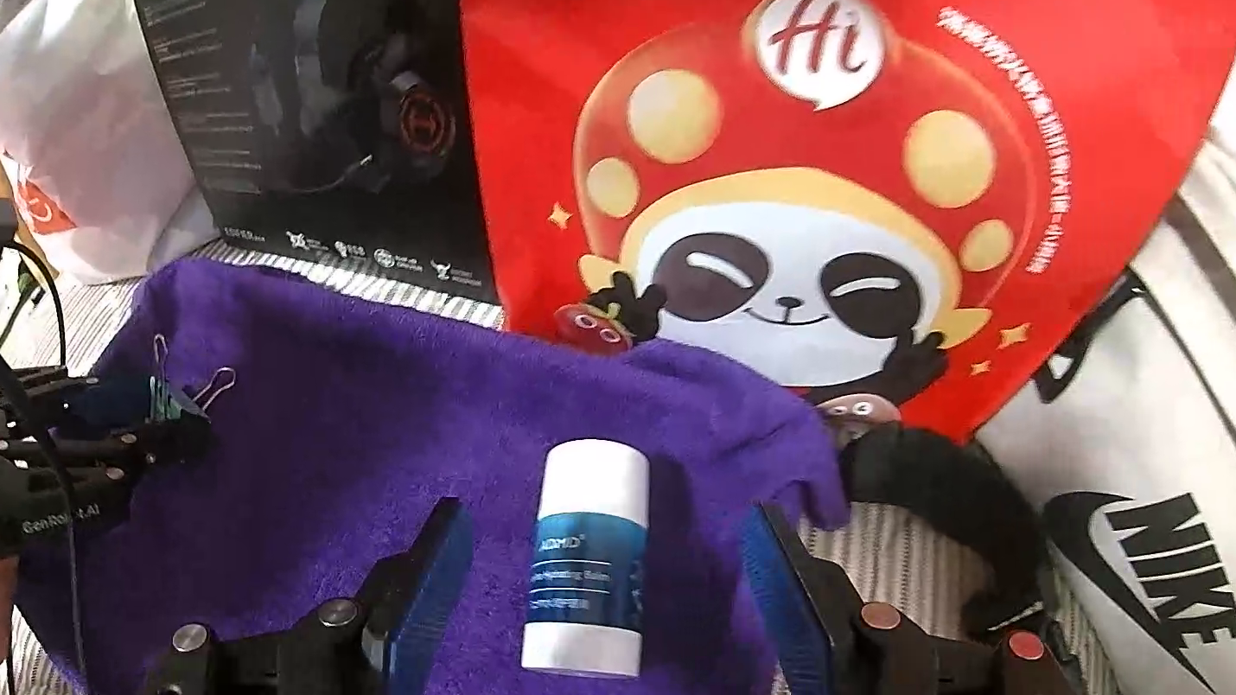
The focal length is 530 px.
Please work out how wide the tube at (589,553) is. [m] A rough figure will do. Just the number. 0.03
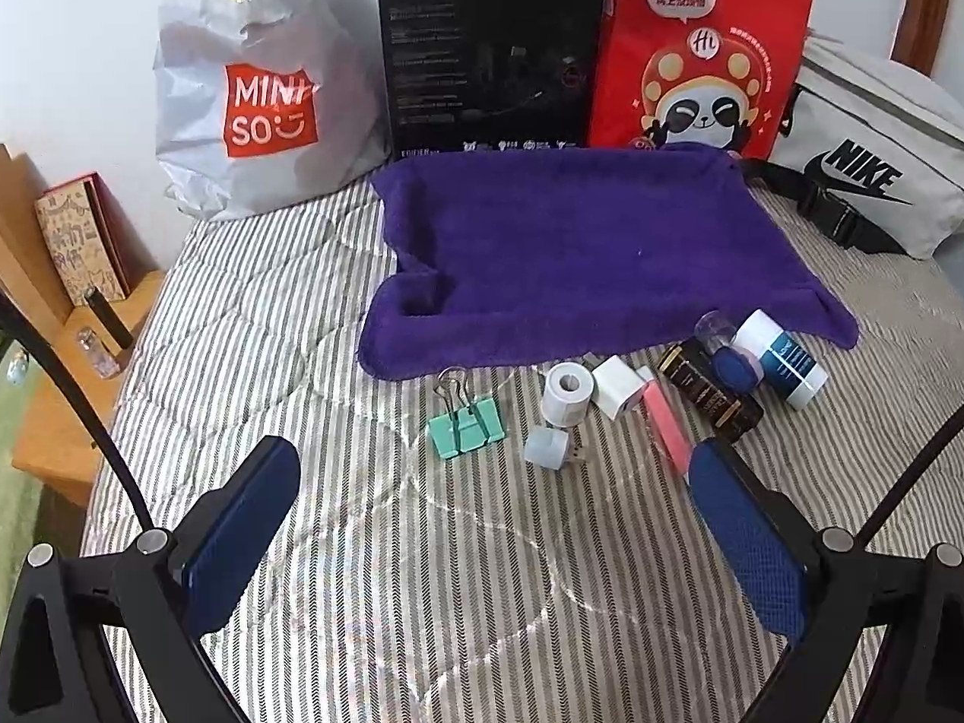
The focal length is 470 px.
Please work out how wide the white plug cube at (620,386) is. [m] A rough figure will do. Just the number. 0.03
